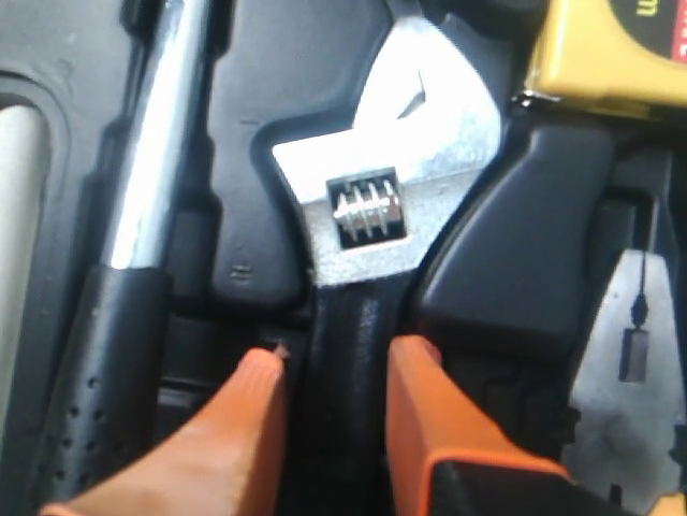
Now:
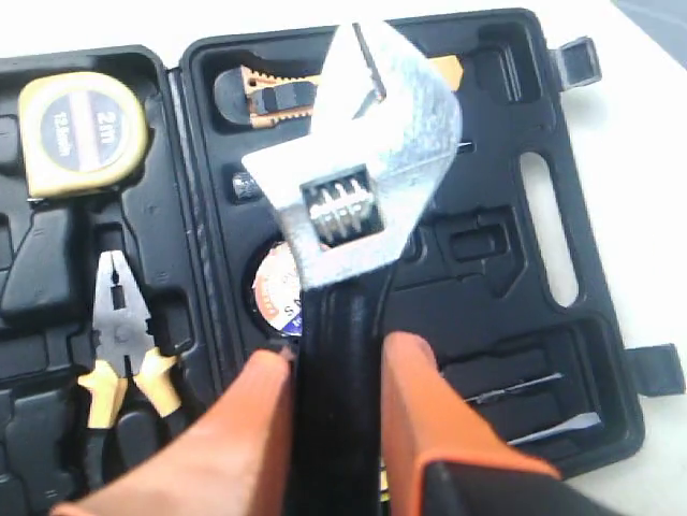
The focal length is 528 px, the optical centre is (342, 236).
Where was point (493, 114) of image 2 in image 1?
out of view
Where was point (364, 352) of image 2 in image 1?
moved
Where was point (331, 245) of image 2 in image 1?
moved
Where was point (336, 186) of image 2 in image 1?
moved
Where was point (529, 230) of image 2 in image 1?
out of view
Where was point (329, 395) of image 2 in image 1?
moved
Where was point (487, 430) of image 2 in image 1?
on the gripper
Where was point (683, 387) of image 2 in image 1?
out of view
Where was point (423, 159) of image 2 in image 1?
moved
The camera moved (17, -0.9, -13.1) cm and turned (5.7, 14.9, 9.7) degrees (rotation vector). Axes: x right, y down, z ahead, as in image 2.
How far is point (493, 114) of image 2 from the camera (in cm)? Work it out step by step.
In image 1: out of view, so can't triangulate
Depth by eye ≈ 30.6 cm
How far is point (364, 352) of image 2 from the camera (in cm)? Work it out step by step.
In image 1: it moved, so can't triangulate
Depth by eye ≈ 11.7 cm
